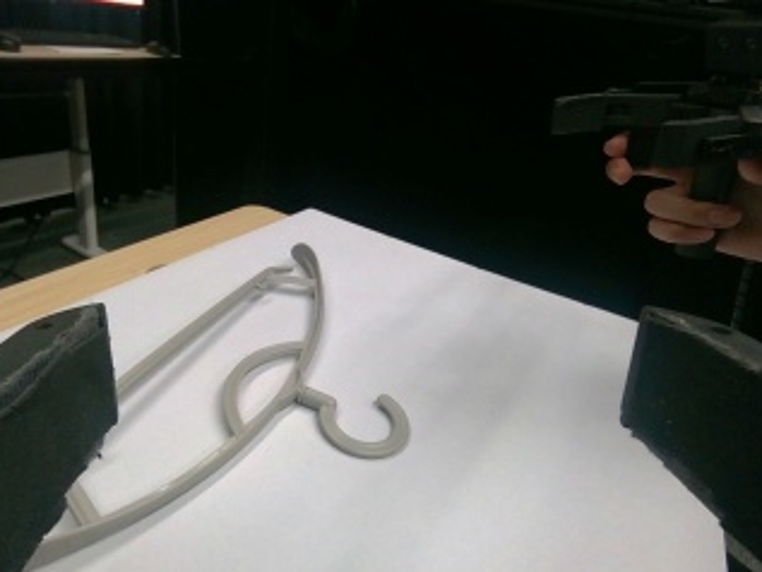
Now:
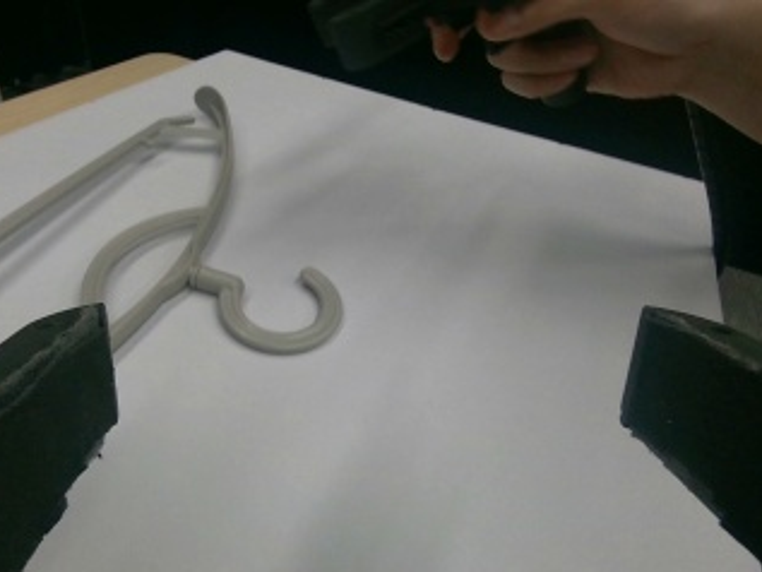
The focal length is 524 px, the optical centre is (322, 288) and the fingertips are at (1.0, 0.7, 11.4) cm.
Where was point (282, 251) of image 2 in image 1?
[363, 380]
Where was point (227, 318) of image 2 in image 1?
[325, 427]
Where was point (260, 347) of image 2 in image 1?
[349, 451]
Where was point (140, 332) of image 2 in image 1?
[261, 434]
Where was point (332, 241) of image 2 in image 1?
[403, 375]
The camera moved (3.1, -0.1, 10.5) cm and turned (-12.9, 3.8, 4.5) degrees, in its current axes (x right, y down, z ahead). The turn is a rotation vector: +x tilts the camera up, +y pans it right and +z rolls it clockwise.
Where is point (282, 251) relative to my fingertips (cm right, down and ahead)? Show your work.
In image 1: (363, 380)
Lens distortion: small
Corrected for the turn = (363, 380) rotated by (12.9, -3.8, -4.5) degrees = (330, 259)
Disparity in x = 330 - 282 = 48 px
Pixels from centre = 330 - 322 = 8 px
Depth = (focal length * move right - pixels from centre * move ahead) / disparity = (524 * 3.1 - 8 * 10.5) / 48 = (1624.4 - 84) / 48 = 1540.4 / 48 = 32.1 cm
Right of the camera = (x - centre x) * depth / focal length = (282 - 322) * 32.1 / 524 = -2.5 cm
Down from the camera = (y - centre y) * depth / focal length = (251 - 288) * 32.1 / 524 = -2.3 cm
Offset = (right, down, depth) - fingertips = (-2.5, -2.3, 32.1) - (1.0, 0.7, 11.4) = (-3.5, -3.0, 20.7) cm
Is that point where the fingertips would close? no
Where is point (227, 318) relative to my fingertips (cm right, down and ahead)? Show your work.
In image 1: (325, 427)
Lens distortion: small
Corrected for the turn = (325, 427) rotated by (12.9, -3.8, -4.5) degrees = (297, 307)
Disparity in x = 297 - 227 = 70 px
Pixels from centre = 297 - 322 = -25 px
Depth = (focal length * move right - pixels from centre * move ahead) / disparity = (524 * 3.1 - (-25) * 10.5) / 70 = (1624.4 - (-262.5)) / 70 = 1886.9 / 70 = 27.0 cm
Right of the camera = (x - centre x) * depth / focal length = (227 - 322) * 27.0 / 524 = -4.9 cm
Down from the camera = (y - centre y) * depth / focal length = (318 - 288) * 27.0 / 524 = 1.5 cm
Offset = (right, down, depth) - fingertips = (-4.9, 1.5, 27.0) - (1.0, 0.7, 11.4) = (-5.9, 0.8, 15.6) cm
Is that point where the fingertips would close? no
